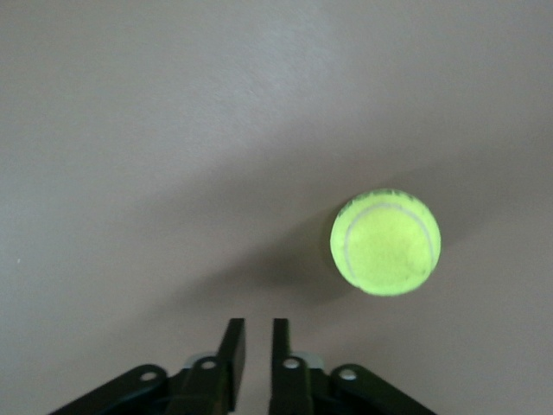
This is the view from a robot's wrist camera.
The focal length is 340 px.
what is distance of the point at column 40, row 156 to the camera
In cm, please. Just the number.
Answer:
21.4
What's the distance between the point at column 138, row 98 and the ball at column 384, row 243, in cm? Just the number.
Answer:
17.1
nearer the camera? the point at column 109, row 362 or the ball at column 384, row 243
Answer:
ball at column 384, row 243
Depth estimate for the point at column 138, row 98, please. In cm, please. Just the number.
Answer:
20.6
Quick one: depth of the point at column 64, row 211, in cm? Just the number.
Answer:
22.2
How much distance lies between the point at column 109, row 362 and the point at column 21, row 226, point to point, in cm? Just the number.
Answer:
11.5
Depth of the point at column 326, row 31 from the viewer, in cm? Just the number.
Answer:
19.9
